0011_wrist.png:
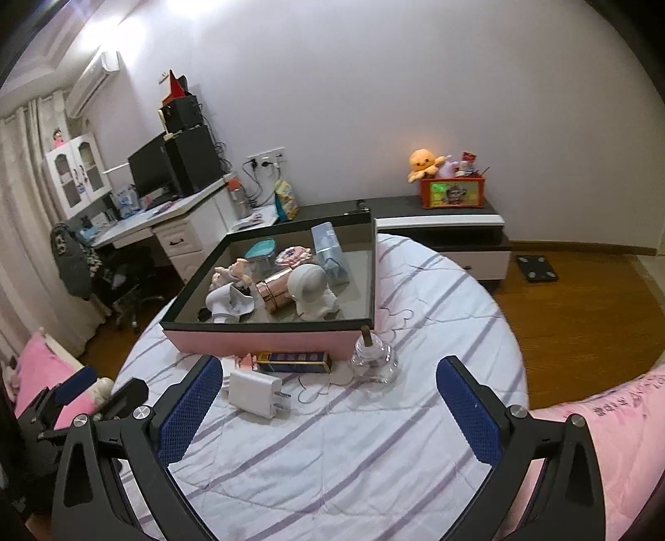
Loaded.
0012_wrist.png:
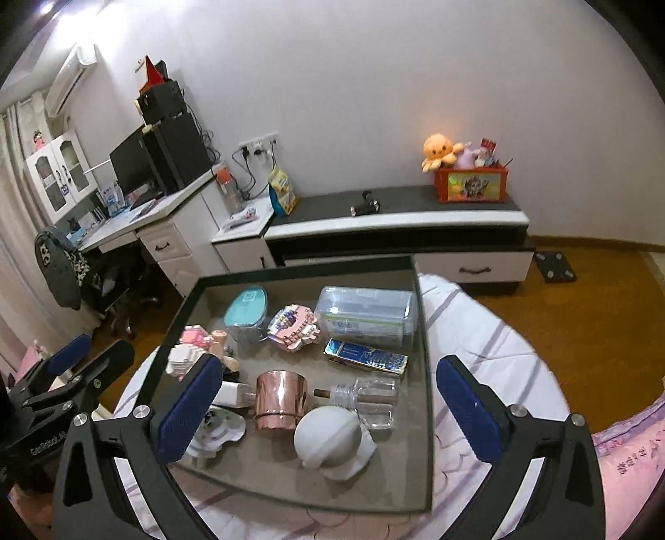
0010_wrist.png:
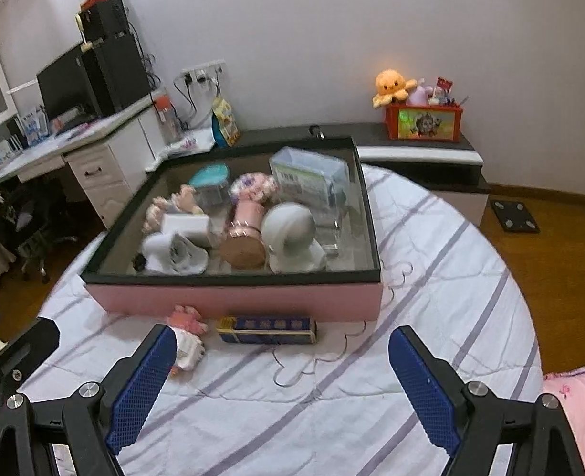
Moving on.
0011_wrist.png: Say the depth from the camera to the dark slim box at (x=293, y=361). Maybe 25.7 cm.
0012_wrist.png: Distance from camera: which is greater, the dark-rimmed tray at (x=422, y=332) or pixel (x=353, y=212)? I think pixel (x=353, y=212).
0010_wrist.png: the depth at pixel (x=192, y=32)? Approximately 111.2 cm.
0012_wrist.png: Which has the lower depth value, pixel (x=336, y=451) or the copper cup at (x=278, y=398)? Looks like pixel (x=336, y=451).
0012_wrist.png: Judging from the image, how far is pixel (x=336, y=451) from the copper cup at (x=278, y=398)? Around 7.0 cm.
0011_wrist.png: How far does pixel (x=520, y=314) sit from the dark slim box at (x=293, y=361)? Somewhere around 125.2 cm.
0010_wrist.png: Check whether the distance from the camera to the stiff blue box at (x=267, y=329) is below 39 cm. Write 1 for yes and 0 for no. 1
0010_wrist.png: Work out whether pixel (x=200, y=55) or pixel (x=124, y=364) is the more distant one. That's pixel (x=200, y=55).
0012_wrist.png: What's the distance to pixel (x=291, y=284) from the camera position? Its depth is about 29.9 cm.
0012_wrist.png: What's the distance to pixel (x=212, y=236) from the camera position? 121.1 cm.
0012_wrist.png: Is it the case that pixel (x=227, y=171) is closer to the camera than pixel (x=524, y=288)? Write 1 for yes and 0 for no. 0
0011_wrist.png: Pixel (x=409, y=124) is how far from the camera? It's about 110.9 cm away.
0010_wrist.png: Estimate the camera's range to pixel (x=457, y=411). The camera is 6.0 cm from pixel (x=457, y=411).
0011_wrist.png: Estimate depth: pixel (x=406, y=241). Depth: 41.4 cm.
